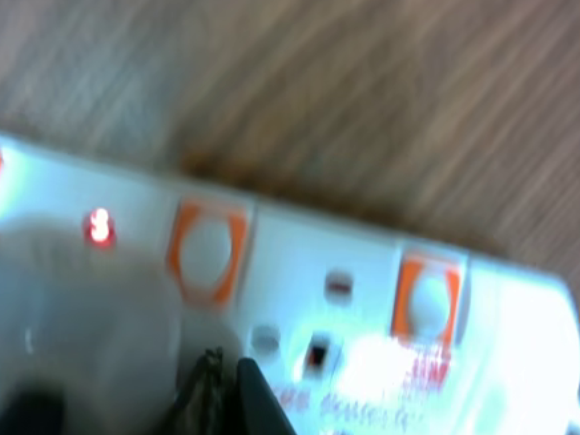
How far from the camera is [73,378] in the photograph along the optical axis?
60 mm

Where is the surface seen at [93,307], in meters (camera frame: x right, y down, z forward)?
(-0.031, 0.014, 0.065)

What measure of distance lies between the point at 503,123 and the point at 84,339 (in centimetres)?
12.2

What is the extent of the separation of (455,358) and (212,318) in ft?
0.197

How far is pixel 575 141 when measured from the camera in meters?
0.136

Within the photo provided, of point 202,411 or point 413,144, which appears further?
point 413,144

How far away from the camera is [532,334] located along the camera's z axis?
11.6 cm

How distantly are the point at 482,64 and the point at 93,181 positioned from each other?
10.7 cm

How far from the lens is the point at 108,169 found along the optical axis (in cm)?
9.1

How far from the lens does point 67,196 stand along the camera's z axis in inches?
3.44

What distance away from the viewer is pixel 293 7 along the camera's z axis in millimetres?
113

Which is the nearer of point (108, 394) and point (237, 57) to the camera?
point (108, 394)

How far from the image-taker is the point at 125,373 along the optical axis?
0.065m

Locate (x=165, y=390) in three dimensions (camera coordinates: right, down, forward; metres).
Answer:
(-0.021, 0.029, 0.070)

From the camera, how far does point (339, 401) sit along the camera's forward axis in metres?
0.106

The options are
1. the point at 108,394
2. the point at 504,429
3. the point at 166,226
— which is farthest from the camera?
the point at 504,429

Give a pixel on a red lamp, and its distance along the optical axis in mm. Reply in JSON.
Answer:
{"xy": [96, 228], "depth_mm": 88}

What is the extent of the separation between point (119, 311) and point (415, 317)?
0.230 ft

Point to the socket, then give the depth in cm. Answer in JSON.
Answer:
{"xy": [504, 314], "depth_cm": 11.4}
